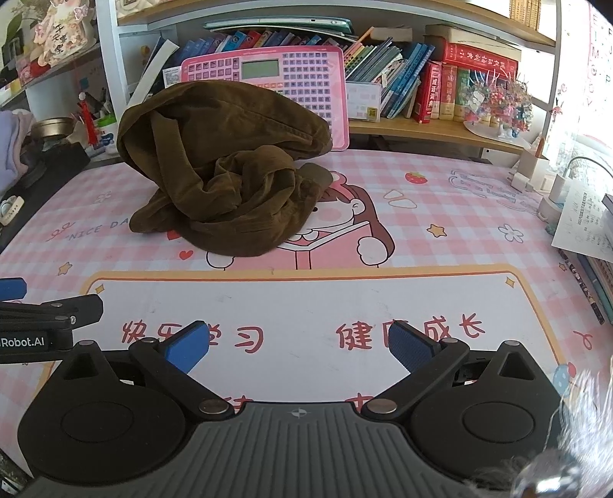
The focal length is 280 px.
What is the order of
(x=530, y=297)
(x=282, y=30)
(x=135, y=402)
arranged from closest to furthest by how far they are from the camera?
(x=135, y=402) < (x=530, y=297) < (x=282, y=30)

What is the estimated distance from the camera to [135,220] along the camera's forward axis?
0.313m

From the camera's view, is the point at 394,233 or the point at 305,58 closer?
the point at 394,233

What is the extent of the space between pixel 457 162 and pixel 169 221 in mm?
517

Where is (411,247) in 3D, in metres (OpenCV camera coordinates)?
(0.128, -0.009, 0.303)

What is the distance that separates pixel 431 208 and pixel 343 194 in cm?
12.5

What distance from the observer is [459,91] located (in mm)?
518

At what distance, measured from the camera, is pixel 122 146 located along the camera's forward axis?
0.319 metres

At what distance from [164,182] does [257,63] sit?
32.4cm

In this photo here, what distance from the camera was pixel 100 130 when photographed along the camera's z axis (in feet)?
1.802

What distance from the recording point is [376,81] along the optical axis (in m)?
0.495

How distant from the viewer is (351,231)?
327 millimetres

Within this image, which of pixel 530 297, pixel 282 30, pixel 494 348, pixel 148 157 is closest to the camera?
pixel 494 348

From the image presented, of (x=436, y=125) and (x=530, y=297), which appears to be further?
(x=436, y=125)

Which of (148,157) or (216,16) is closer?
(148,157)

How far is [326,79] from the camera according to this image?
460 mm

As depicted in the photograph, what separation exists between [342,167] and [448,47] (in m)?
0.390

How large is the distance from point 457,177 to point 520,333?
12.47 inches

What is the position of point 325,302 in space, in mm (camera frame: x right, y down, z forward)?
(26, 42, 253)

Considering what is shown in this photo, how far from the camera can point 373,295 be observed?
256 millimetres

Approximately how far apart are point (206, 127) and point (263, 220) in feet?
0.439

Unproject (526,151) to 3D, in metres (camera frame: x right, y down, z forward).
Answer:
(0.442, -0.199, 0.390)

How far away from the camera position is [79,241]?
0.338 m
